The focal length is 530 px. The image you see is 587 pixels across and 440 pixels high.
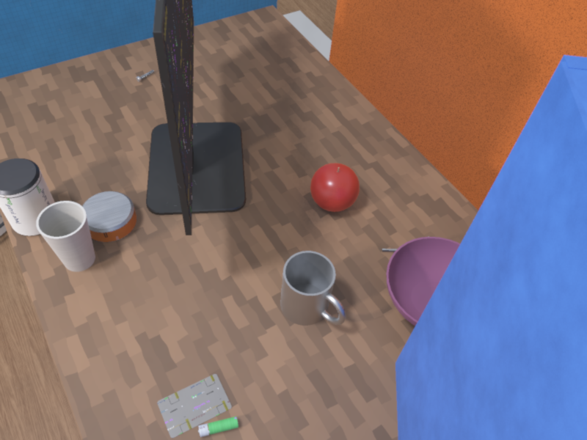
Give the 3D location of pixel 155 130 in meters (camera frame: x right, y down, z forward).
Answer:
(-0.261, -0.169, 1.011)

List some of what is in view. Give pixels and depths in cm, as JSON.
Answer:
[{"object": "monitor", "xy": [209, 138], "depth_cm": 100.9}, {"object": "can", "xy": [110, 215], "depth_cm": 85.2}, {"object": "battery", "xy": [218, 426], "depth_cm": 68.6}]

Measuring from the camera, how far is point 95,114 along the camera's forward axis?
104.2cm

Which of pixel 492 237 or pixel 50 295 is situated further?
pixel 50 295

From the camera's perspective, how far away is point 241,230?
2.936 ft

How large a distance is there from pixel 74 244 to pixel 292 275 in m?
0.32

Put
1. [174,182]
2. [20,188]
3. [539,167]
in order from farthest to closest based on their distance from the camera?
[174,182] > [20,188] > [539,167]

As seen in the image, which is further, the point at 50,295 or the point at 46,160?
the point at 46,160

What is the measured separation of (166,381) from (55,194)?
399 mm

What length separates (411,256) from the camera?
0.85 meters

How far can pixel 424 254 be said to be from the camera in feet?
2.81

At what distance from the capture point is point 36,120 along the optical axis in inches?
40.21

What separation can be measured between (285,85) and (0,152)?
565 millimetres

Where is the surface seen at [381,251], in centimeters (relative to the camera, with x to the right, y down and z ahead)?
(14.7, 5.2, 88.5)

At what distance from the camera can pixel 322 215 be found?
92.6cm

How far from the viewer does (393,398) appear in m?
0.74

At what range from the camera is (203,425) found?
686 millimetres

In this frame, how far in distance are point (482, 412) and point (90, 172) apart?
0.77 meters
